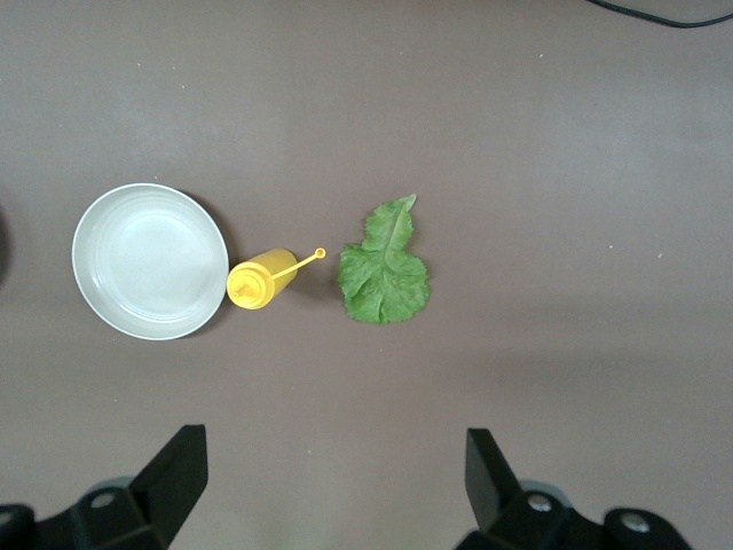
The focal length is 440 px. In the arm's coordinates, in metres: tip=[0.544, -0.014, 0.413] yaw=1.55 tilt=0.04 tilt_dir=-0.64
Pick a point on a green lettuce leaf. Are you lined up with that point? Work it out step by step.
Green lettuce leaf: pixel (383, 280)
Going straight down, the gripper lands at: (365, 277)
Gap right in the picture: about 0.022 m
Gap up in the picture: about -0.005 m
Picture right, in the arm's axes = (cos(yaw), sin(yaw)) = (cos(1.55), sin(1.55)) = (0.021, 1.000)
Picture up, in the arm's axes = (-sin(yaw), cos(yaw)) = (-1.000, 0.021)
Move = gap right * picture right + gap up * picture up = 0.022 * (0.021, 1.000) + (-0.005) * (-1.000, 0.021) = (0.005, 0.022) m
Goal = tip + move = (0.544, -0.014) + (0.005, 0.022) = (0.549, 0.008) m
Length of the move = sqrt(0.005^2 + 0.022^2) = 0.023 m
Lined up (within 0.02 m)? 0.023 >= 0.02, so no
